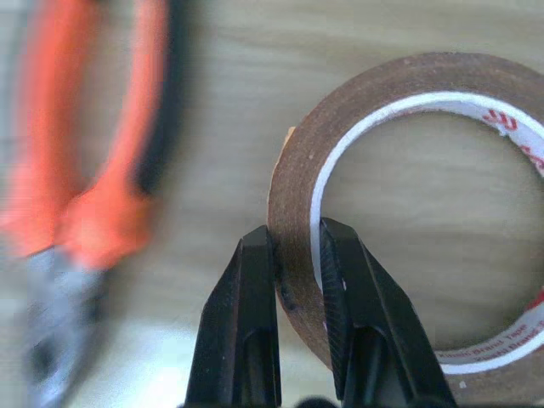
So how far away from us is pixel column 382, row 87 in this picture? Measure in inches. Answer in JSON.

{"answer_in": 3.8}

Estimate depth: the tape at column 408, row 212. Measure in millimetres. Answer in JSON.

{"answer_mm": 110}

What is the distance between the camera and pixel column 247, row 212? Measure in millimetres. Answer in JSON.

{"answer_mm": 113}

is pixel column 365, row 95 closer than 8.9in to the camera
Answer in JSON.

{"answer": true}

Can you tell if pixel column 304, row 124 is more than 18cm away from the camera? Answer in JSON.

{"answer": false}

